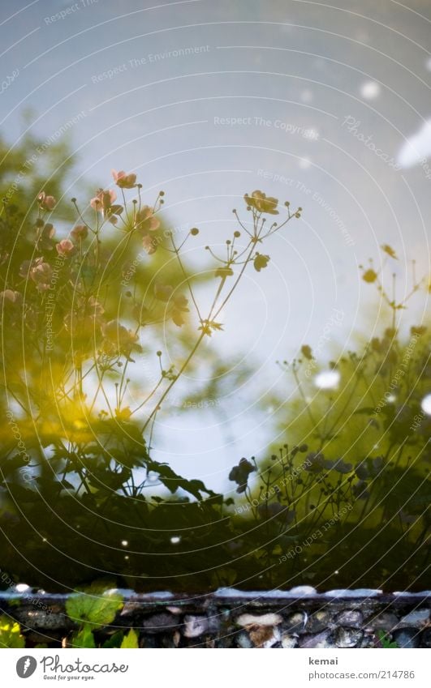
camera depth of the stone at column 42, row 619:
0.82 metres
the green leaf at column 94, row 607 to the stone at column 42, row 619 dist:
0.05 metres
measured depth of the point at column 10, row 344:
0.85 metres
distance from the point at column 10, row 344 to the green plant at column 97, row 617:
0.29 metres
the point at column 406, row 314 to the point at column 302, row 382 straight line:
0.14 metres
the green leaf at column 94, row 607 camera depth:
0.82 metres
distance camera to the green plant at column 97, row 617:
0.82 metres
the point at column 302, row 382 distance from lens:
0.89 metres
